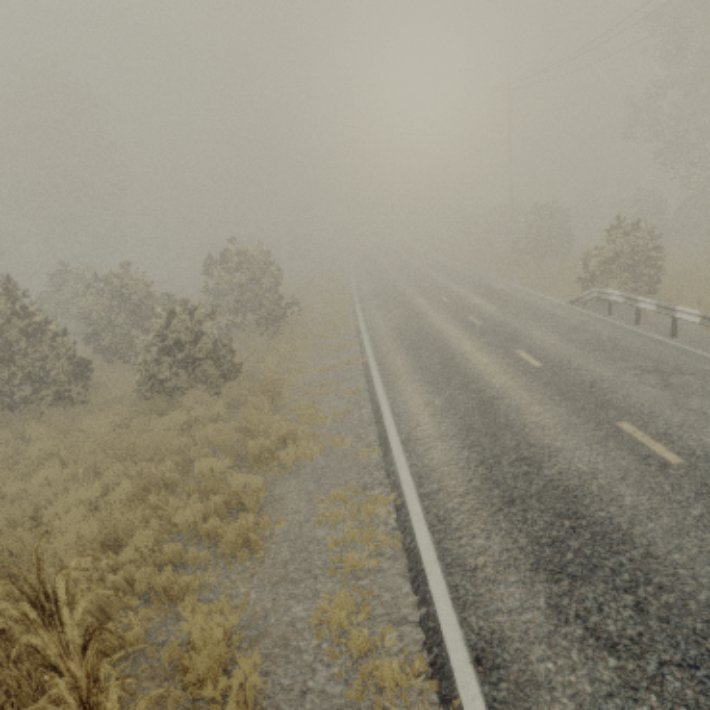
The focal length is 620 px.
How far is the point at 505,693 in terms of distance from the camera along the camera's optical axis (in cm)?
464

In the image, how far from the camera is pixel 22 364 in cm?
1503

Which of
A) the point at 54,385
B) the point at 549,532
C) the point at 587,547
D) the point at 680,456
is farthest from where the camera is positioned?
the point at 54,385

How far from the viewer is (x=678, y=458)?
26.9 feet

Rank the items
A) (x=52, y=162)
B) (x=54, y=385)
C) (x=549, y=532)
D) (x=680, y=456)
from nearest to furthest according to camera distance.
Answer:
(x=549, y=532)
(x=680, y=456)
(x=54, y=385)
(x=52, y=162)

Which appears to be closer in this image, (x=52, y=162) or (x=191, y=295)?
(x=191, y=295)

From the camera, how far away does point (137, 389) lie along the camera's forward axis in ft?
49.7

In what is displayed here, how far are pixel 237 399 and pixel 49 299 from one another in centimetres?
1862

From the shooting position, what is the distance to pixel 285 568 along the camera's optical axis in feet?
23.9

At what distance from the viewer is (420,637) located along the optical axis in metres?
5.64

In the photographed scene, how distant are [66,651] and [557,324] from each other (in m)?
16.2

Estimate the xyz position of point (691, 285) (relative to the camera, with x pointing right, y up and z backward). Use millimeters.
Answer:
(11597, 2246, -21147)

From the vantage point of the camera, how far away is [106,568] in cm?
757

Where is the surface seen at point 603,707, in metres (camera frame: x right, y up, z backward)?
(1.88, -2.68, -4.33)

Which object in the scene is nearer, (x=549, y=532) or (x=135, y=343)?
(x=549, y=532)

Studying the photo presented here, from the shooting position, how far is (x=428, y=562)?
671 centimetres

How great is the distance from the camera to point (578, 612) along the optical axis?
542cm

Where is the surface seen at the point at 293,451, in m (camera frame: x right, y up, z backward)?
(-1.02, -1.68, -10.31)

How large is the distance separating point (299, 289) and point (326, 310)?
6.20 meters

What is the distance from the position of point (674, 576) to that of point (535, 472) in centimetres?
286

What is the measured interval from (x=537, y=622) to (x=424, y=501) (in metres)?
2.95
